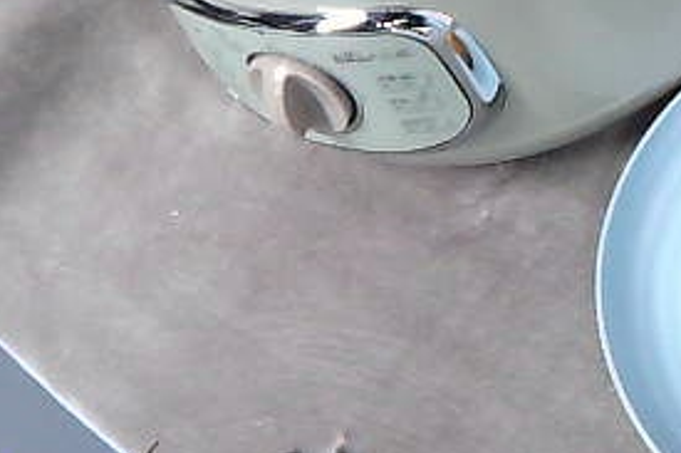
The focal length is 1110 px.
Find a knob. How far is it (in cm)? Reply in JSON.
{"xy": [305, 97], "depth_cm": 36.7}
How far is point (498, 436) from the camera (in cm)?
38.3
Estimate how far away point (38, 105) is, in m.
0.559
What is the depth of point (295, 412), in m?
0.424
